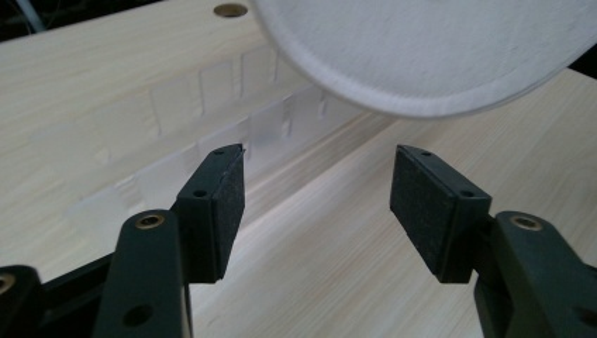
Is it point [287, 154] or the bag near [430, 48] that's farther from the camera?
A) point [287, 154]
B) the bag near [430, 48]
A) point [287, 154]
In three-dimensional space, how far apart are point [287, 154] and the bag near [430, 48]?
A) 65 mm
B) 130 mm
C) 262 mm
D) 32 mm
B) 130 mm
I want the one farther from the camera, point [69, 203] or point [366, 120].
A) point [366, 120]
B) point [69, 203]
A) point [366, 120]
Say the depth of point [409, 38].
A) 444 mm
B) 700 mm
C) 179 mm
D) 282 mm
C) 179 mm
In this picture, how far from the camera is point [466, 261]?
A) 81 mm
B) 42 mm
A) 81 mm
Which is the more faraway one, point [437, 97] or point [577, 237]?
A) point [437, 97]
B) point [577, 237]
B) point [577, 237]
